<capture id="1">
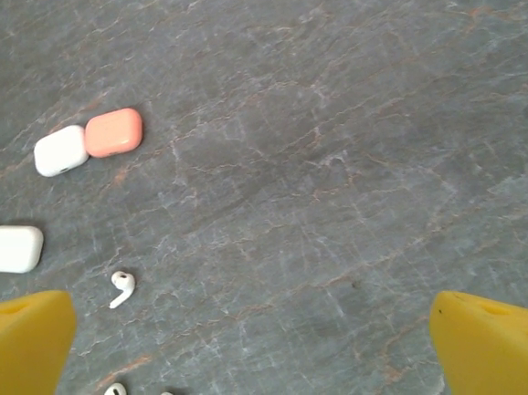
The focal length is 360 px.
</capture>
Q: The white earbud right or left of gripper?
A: Left
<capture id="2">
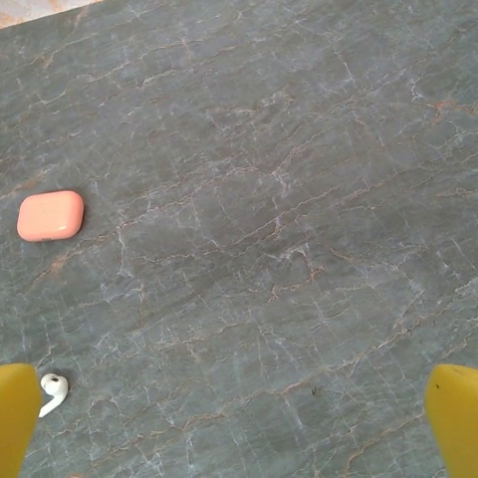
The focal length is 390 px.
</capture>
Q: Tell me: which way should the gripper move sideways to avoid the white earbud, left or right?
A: Right
